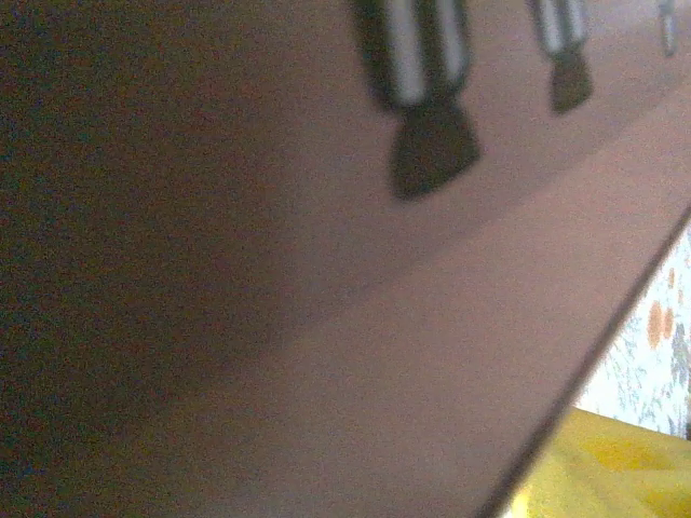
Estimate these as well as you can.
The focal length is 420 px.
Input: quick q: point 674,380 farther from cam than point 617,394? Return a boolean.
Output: True
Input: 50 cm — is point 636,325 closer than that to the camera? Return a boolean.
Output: True
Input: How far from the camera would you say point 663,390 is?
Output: ~37 cm
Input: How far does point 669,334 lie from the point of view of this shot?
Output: ~37 cm
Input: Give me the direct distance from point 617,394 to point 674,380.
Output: ~16 cm
